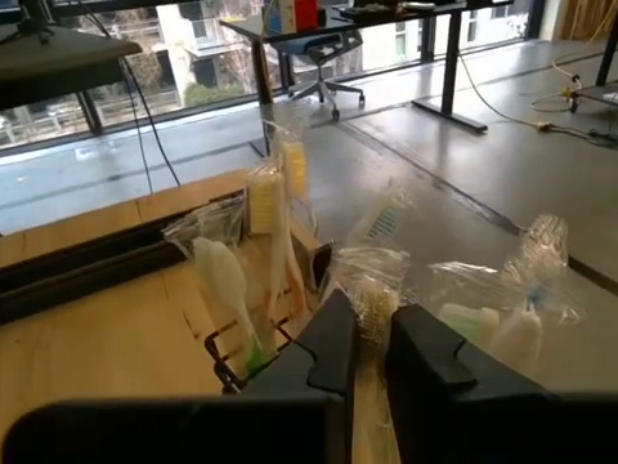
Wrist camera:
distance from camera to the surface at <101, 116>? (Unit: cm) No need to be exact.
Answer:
326 cm
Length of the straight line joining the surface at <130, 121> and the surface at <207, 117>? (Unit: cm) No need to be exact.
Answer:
60 cm
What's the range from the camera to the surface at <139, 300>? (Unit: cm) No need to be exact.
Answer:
43 cm
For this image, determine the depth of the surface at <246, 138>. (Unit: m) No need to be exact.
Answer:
2.98 m
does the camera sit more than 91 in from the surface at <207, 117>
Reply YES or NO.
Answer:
YES
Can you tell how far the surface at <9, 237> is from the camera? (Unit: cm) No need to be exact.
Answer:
54 cm
